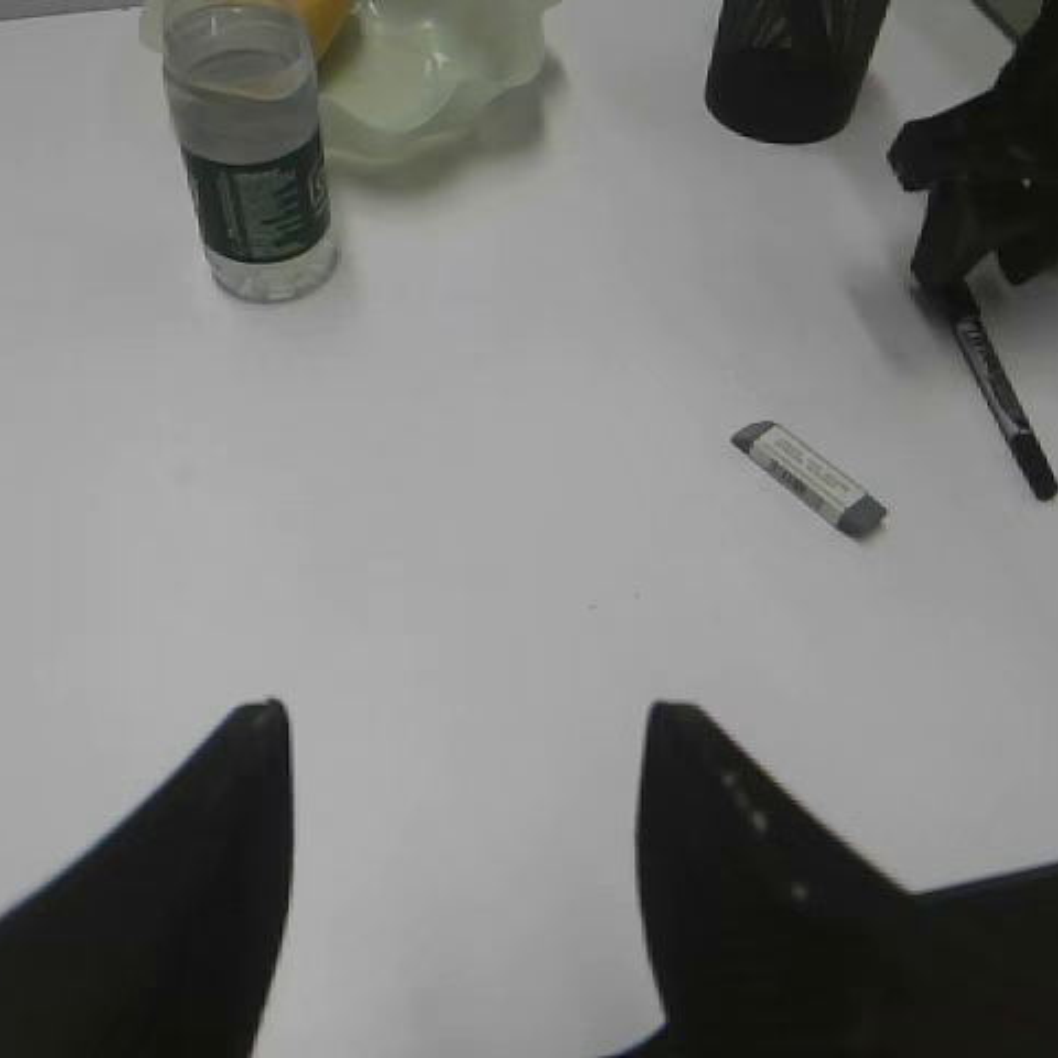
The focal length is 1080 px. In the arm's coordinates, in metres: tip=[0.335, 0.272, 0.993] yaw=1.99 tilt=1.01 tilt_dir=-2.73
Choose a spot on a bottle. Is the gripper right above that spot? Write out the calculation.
Bottle: pixel (241, 67)
Spot straight below the gripper: below the picture
Gap right in the picture ≈ -0.077 m
Gap up in the picture ≈ 0.327 m
Picture right, in the arm's axes = (cos(yaw), sin(yaw)) = (cos(1.99), sin(1.99)) = (-0.407, 0.913)
Picture up, in the arm's axes = (-sin(yaw), cos(yaw)) = (-0.913, -0.407)
Move = gap right × picture right + gap up × picture up = -0.077 × (-0.407, 0.913) + 0.327 × (-0.913, -0.407) = (-0.267, -0.203) m
Goal = tip + move = (0.335, 0.272) + (-0.267, -0.203) = (0.068, 0.069) m
Distance to move = √((-0.267)² + (-0.203)²) = 0.335 m
Lined up (within 0.02 m)? 0.335 ≥ 0.02, so no
